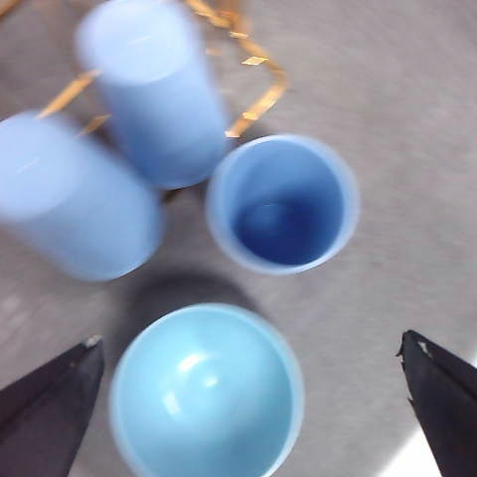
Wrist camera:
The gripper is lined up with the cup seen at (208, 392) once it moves 3.4 centimetres left and 14.7 centimetres down.
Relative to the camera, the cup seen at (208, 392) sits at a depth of 32.7 centimetres.
